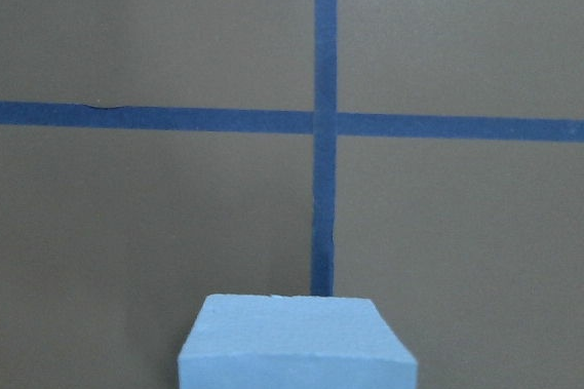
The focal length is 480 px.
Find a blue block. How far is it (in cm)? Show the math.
Position in the image: (254, 347)
Edges: (183, 347), (404, 347)
Size in the image = 404 - 183 = 221 px
Physical size: about 5.8 cm
Distance = focal length * physical size / size in the image = 480 * 5.8 / 221 = 12.6 cm
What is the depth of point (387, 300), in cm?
20.2
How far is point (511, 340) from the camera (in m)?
0.202
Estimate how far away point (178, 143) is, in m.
0.204
